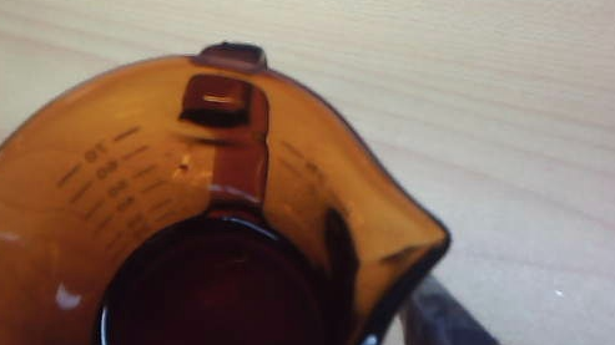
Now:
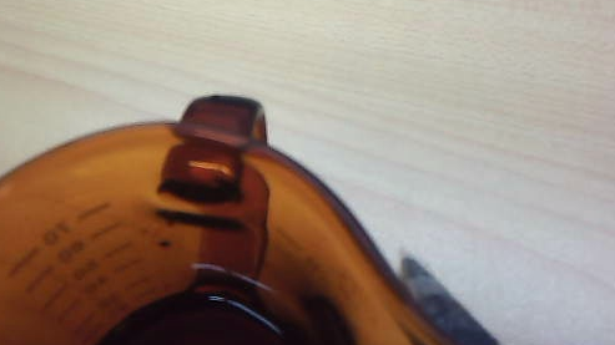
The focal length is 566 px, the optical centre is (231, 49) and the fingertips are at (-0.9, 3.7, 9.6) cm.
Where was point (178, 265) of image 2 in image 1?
[195, 188]
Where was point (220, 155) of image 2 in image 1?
[231, 82]
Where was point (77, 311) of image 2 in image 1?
[110, 227]
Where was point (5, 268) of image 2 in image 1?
[54, 179]
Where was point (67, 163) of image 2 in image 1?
[102, 90]
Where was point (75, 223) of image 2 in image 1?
[110, 144]
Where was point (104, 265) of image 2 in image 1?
[133, 185]
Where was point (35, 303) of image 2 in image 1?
[77, 215]
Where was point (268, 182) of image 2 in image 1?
[273, 103]
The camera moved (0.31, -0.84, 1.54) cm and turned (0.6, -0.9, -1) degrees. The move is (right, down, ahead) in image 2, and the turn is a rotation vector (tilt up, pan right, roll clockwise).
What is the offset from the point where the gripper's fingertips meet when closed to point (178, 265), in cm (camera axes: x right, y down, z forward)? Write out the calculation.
In image 1: (195, 188)
Lens distortion: small
Without the rotation = (195, 188) rotated by (-0.6, 0.9, 1) degrees = (201, 194)
Disparity in y = 194 − 265 = -71 px
Pixels from centre = 194 − 49 = 145 px
Depth = (focal length × move down − pixels from centre × move ahead) ÷ disparity = (566 × (-0.84) − 145 × 1.54) ÷ (-71) = (-475.44 − 223.3) ÷ (-71) = -698.74 ÷ (-71) = 9.8 cm
Right of the camera = (x − centre x) × depth ÷ focal length = (178 − 231) × 9.8 ÷ 566 = -0.9 cm
Down from the camera = (y − centre y) × depth ÷ focal length = (265 − 49) × 9.8 ÷ 566 = 3.7 cm
From the fingertips = (right, down, depth) − fingertips = (-0.9, 3.7, 9.8) − (-0.9, 3.7, 9.6) = (0.0, 0.0, 0.2) cm
Is that point where the fingertips would close? yes
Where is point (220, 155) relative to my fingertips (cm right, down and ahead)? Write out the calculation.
In image 1: (231, 82)
Lens distortion: small
Without the rotation = (231, 82) rotated by (-0.6, 0.9, 1) degrees = (239, 88)
Disparity in y = 88 − 155 = -67 px
Pixels from centre = 88 − 49 = 39 px
Depth = (focal length × move down − pixels from centre × move ahead) ÷ disparity = (566 × (-0.84) − 39 × 1.54) ÷ (-67) = (-475.44 − 60.06) ÷ (-67) = -535.5 ÷ (-67) = 8.0 cm
Right of the camera = (x − centre x) × depth ÷ focal length = (220 − 231) × 8.0 ÷ 566 = -0.2 cm
Down from the camera = (y − centre y) × depth ÷ focal length = (155 − 49) × 8.0 ÷ 566 = 1.5 cm
From the fingertips = (right, down, depth) − fingertips = (-0.2, 1.5, 8.0) − (-0.9, 3.7, 9.6) = (0.7, -2.2, -1.6) cm
Is that point where the fingertips would close? no
